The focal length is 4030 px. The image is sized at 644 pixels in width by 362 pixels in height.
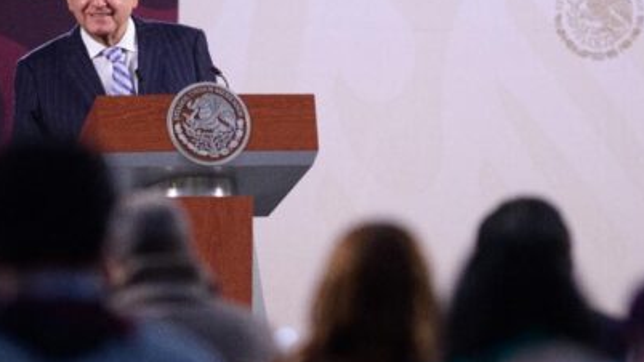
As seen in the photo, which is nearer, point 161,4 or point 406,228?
point 406,228

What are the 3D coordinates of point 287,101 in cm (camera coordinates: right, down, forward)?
(-8, -19, 973)

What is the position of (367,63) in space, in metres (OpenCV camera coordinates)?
(0.17, -0.43, 14.86)

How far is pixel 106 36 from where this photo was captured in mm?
11675

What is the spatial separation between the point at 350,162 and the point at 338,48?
431 millimetres

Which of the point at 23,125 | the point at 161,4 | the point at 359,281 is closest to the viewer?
the point at 359,281

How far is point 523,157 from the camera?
49.1 ft

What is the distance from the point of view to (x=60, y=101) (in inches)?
451

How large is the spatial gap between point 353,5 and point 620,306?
154cm

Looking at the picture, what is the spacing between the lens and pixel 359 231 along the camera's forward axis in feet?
19.9

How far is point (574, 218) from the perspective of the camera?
14.9 metres

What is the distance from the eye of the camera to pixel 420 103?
14890 millimetres

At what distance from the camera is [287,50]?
14.8 metres

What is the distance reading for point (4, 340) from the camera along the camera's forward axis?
4.30 meters

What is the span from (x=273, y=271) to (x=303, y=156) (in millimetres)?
4847

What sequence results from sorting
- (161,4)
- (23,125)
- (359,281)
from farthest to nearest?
(161,4)
(23,125)
(359,281)

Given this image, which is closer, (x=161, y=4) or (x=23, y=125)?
(x=23, y=125)

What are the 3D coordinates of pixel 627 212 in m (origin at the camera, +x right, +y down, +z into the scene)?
(1.14, 0.12, 15.05)

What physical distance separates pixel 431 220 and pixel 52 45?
3452 millimetres

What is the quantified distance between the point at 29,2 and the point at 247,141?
204 inches

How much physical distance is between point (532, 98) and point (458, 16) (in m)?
0.41

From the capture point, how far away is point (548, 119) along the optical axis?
1502 centimetres

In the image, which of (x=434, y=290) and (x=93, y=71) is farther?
(x=93, y=71)
